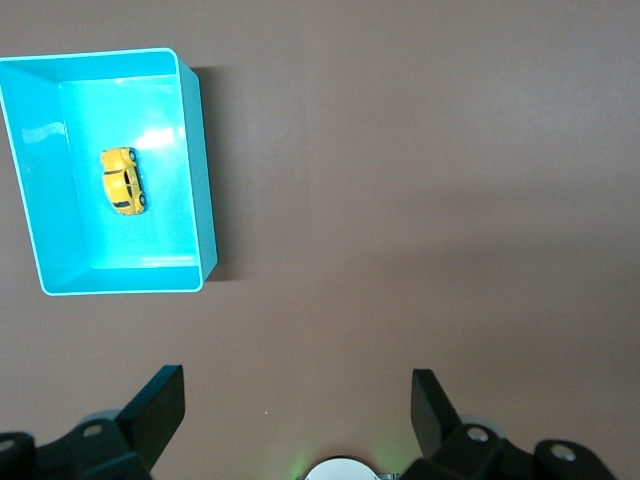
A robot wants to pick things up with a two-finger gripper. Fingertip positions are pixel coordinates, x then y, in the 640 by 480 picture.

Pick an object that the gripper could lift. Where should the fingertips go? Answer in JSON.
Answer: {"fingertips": [[94, 165], [147, 157]]}

